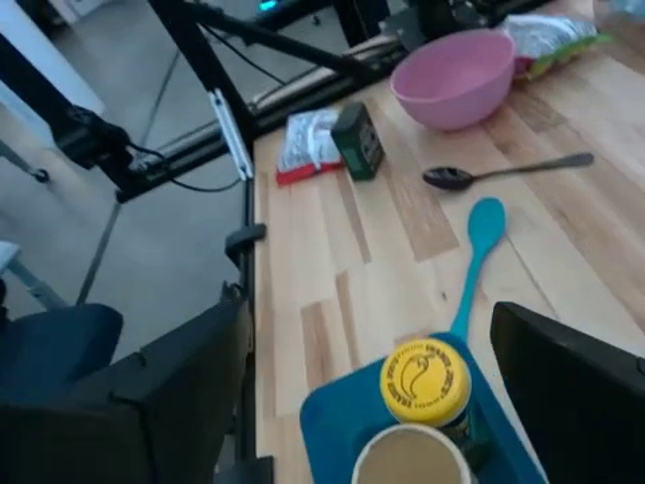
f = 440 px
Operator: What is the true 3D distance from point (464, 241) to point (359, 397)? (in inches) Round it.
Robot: ~8 inches
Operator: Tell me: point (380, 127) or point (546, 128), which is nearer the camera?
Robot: Point (546, 128)
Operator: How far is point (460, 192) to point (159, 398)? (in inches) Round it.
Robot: ~18 inches
